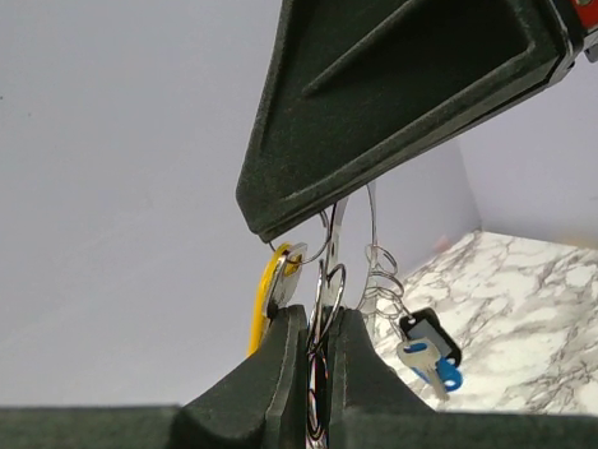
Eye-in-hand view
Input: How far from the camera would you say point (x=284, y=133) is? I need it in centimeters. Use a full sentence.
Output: The distance between the lens and point (x=284, y=133) is 12.5 cm.
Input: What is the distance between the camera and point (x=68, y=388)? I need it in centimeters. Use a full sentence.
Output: Along the camera's viewing axis, point (x=68, y=388) is 66.7 cm out.
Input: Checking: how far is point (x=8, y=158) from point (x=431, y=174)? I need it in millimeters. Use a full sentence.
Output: In the real scene, point (x=8, y=158) and point (x=431, y=174) are separated by 640 mm, point to point.
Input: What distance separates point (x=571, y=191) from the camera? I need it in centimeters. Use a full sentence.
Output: From where the picture was taken, point (x=571, y=191) is about 75.0 cm away.
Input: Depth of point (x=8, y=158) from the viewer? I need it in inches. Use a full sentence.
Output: Seen from the camera, point (x=8, y=158) lies at a depth of 24.1 in.
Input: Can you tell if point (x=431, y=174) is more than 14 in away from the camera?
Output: yes
